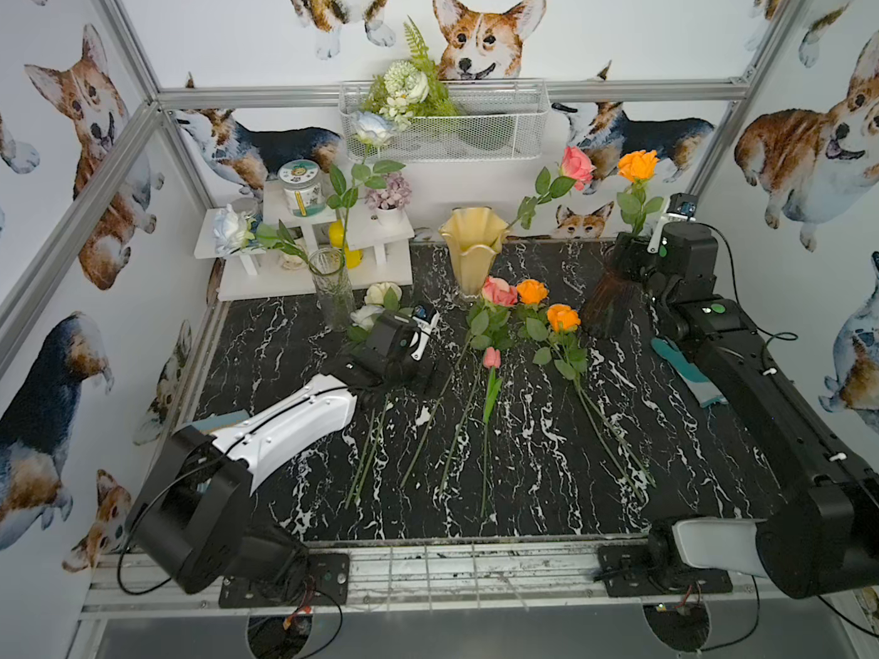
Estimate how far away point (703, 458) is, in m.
0.876
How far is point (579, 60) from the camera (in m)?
0.930
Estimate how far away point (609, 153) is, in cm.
108.8
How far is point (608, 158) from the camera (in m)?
1.089
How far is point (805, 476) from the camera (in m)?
0.427
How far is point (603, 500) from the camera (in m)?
0.830
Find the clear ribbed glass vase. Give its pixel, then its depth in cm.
(333, 287), 96.9 cm
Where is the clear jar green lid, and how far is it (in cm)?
(304, 194), 93.1 cm
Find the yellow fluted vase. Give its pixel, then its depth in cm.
(473, 237), 103.2 cm
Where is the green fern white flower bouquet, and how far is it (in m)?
(411, 88), 0.790 m
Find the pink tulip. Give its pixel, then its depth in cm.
(492, 357), 98.8 cm
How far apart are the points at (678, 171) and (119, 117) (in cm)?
119.8
